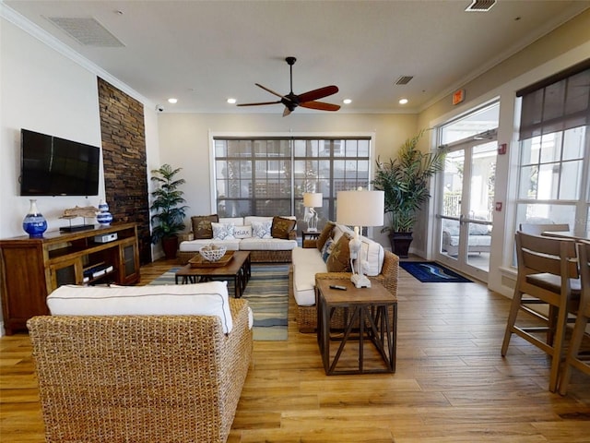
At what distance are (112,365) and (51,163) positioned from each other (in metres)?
2.94

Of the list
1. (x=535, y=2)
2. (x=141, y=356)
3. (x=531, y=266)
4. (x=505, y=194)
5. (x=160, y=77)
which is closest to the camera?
(x=141, y=356)

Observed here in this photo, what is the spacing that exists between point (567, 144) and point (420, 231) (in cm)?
324

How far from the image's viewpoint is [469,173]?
4.58m

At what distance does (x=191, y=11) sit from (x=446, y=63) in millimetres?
3285

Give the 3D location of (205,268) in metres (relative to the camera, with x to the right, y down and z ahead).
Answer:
(-1.11, 0.57, 3.47)

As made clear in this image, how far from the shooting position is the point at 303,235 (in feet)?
16.9

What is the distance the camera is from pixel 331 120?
6074 millimetres

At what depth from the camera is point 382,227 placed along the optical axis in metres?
6.33

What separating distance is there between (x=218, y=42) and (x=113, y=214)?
306cm

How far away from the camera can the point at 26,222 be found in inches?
106

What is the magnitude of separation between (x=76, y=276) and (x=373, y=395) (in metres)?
3.16

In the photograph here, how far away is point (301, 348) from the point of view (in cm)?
242

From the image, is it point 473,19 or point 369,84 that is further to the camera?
point 369,84

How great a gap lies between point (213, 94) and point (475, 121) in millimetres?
4454

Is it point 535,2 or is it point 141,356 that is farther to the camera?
point 535,2

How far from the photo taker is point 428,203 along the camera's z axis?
223 inches

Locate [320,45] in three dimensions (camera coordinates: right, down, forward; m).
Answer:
(0.30, -2.09, 3.36)

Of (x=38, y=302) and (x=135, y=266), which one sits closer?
(x=38, y=302)

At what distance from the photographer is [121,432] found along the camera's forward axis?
4.46 ft

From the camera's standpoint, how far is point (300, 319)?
2664 millimetres

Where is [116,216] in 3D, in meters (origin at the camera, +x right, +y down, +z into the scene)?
(-2.89, -0.08, 4.57)

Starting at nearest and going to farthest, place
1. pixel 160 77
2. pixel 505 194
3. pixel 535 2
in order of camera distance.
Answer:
1. pixel 535 2
2. pixel 505 194
3. pixel 160 77
